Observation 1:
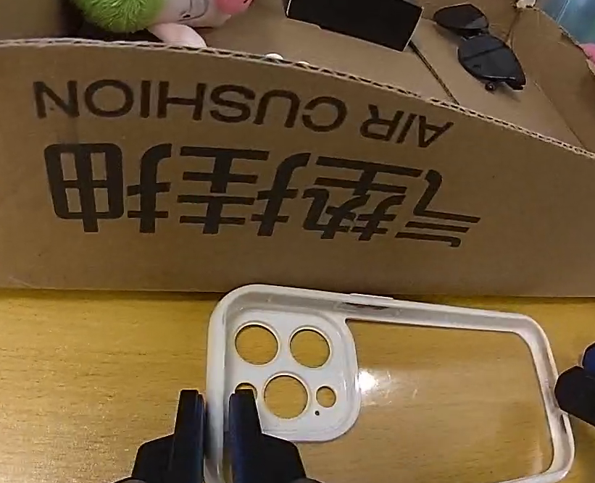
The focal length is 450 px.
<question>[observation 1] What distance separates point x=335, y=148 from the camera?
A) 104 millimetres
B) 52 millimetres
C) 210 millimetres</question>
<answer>A</answer>
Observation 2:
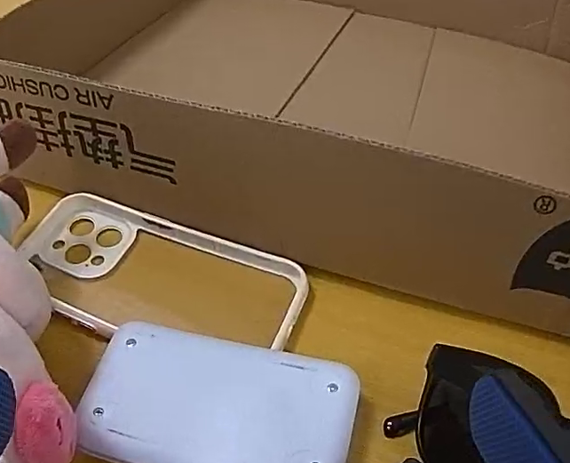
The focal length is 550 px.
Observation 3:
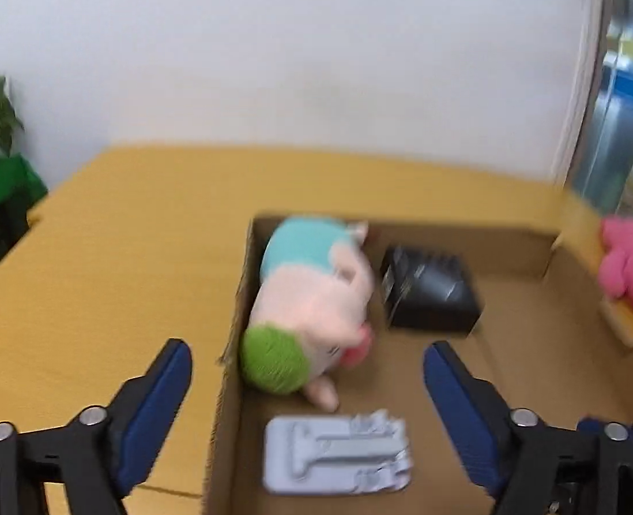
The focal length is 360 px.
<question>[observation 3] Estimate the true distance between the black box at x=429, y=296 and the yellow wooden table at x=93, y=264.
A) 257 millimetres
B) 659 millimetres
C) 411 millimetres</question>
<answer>C</answer>
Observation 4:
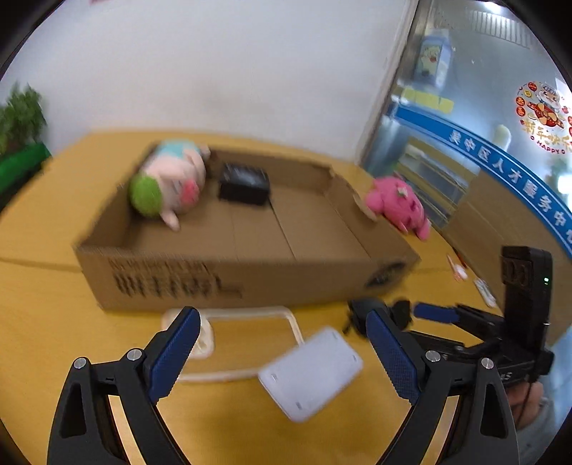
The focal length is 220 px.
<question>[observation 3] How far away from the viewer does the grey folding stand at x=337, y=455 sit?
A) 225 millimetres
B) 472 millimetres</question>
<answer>A</answer>
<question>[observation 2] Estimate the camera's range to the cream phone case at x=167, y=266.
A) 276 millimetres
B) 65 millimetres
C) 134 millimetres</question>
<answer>A</answer>
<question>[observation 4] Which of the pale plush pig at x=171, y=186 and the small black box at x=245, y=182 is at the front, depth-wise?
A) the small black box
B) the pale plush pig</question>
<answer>B</answer>
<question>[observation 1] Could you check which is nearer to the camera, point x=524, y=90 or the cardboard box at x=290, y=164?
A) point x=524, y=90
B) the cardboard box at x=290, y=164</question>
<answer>B</answer>
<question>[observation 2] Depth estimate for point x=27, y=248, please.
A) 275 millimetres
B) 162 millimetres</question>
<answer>A</answer>
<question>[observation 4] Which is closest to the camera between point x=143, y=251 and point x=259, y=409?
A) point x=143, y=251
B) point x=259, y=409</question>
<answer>B</answer>
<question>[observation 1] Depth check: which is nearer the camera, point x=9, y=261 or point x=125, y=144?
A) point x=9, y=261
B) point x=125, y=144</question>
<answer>B</answer>
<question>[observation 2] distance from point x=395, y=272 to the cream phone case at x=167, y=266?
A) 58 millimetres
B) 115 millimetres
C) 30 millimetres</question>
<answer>B</answer>
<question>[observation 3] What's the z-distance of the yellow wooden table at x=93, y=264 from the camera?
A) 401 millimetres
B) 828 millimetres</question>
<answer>A</answer>
